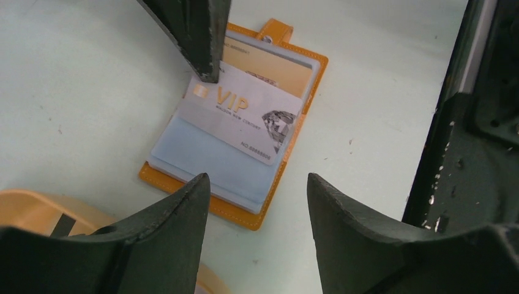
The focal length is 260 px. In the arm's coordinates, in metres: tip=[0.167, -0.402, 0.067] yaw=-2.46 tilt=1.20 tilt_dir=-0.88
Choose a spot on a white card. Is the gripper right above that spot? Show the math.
White card: at (243, 110)
Spot straight below the gripper: (260, 191)
Gap right in the picture ≈ -0.012 m
Gap up in the picture ≈ 0.057 m
Picture right, in the arm's axes = (cos(yaw), sin(yaw)) = (cos(-2.46), sin(-2.46)) = (-0.777, -0.630)
Picture up, in the arm's axes = (-sin(yaw), cos(yaw)) = (0.630, -0.777)
Move = gap right × picture right + gap up × picture up = -0.012 × (-0.777, -0.630) + 0.057 × (0.630, -0.777) = (0.045, -0.037) m
Target = tip + move = (0.167, -0.402) + (0.045, -0.037) = (0.212, -0.439) m
Length of the move = √(0.045² + (-0.037)²) = 0.058 m
Lined up (within 0.02 m)? 0.058 ≥ 0.02, so no
